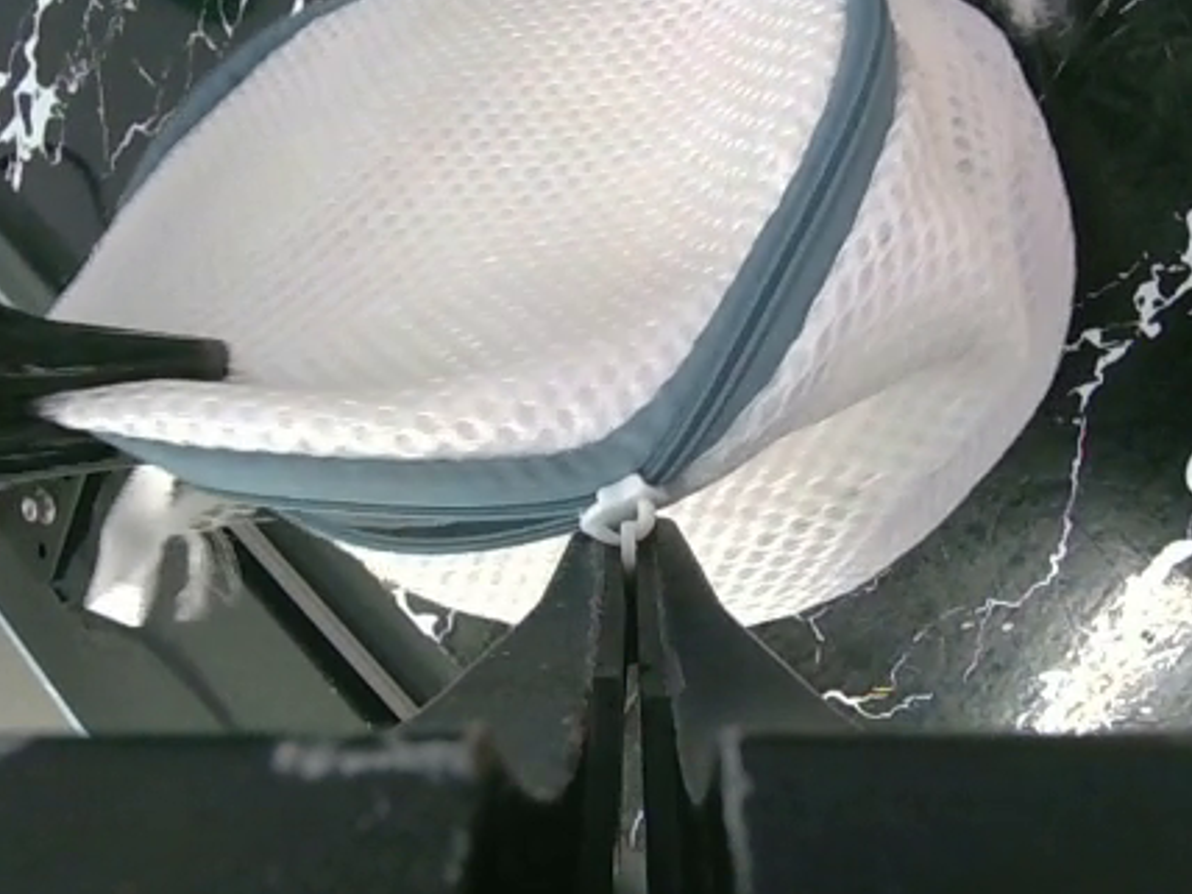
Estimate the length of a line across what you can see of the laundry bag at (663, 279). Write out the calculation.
Actual size ≈ 16.3 cm
Edges: (191, 99), (1026, 418)
Apparent size = √((1026 − 191)² + (418 − 99)²) = 894 px
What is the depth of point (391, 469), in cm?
13.4
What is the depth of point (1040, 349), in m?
0.179
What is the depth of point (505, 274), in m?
0.158
